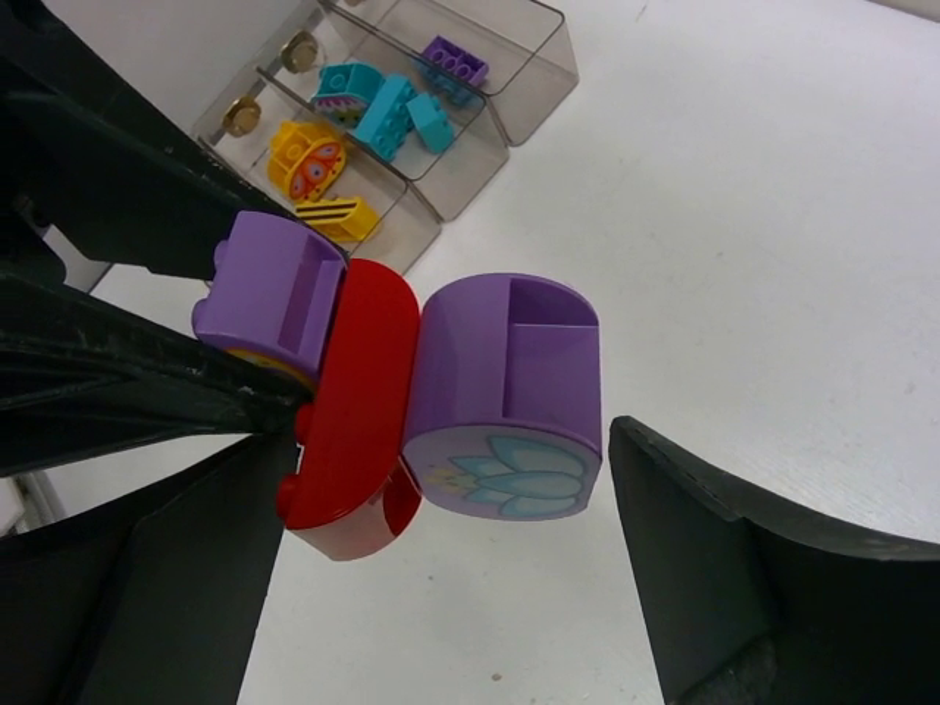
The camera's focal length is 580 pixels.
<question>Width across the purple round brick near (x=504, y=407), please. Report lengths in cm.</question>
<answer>The physical width of the purple round brick near (x=504, y=407) comes out to 3.6 centimeters.</answer>
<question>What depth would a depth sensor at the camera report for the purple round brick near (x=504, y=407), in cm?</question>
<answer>The purple round brick near (x=504, y=407) has a depth from the camera of 10.0 centimeters.</answer>
